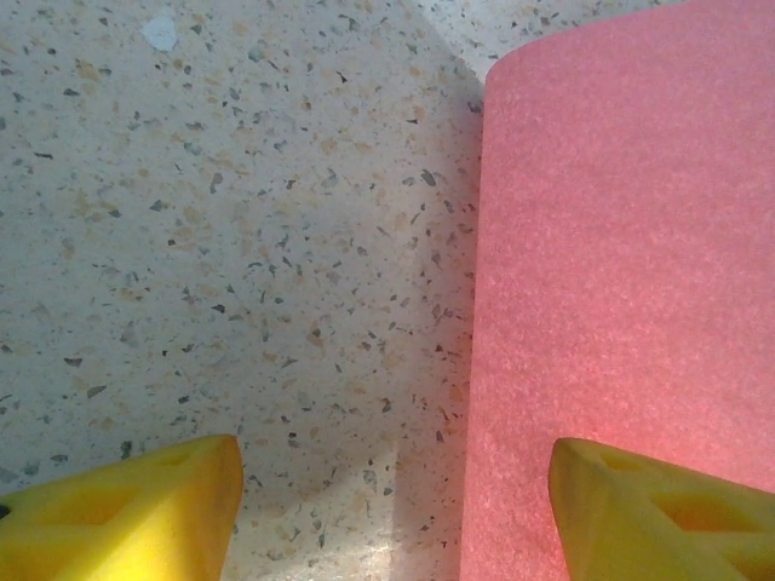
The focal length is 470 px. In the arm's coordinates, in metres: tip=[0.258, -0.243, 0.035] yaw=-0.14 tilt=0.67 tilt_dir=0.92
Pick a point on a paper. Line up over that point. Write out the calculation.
Paper: pixel (625, 323)
Where the gripper would land: (357, 437)
Gap right in the image ≈ 0.040 m
Gap up in the image ≈ 0.028 m
Image right, in the arm's axes = (cos(yaw), sin(yaw)) = (cos(-0.14), sin(-0.14)) = (0.990, -0.140)
Image up, in the arm's axes = (-sin(yaw), cos(yaw)) = (0.140, 0.990)
Move = gap right · image right + gap up · image up = 0.040 · (0.990, -0.140) + 0.028 · (0.140, 0.990) = (0.044, 0.022) m
New position = tip + move = (0.258, -0.243) + (0.044, 0.022) = (0.302, -0.221) m
Distance to move = √(0.044² + 0.022²) = 0.049 m
Already lined up (within 0.02 m)? 0.049 ≥ 0.02, so no
